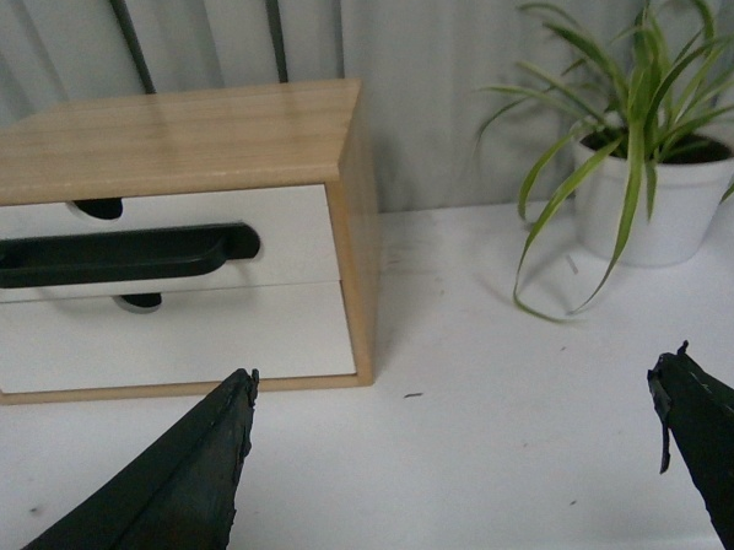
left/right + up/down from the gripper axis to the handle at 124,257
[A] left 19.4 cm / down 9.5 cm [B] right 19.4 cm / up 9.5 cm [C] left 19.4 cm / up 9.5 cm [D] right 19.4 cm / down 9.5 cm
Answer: A
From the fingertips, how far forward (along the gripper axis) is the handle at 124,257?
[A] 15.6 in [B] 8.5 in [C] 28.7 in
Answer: B
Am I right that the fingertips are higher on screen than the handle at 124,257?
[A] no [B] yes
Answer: A
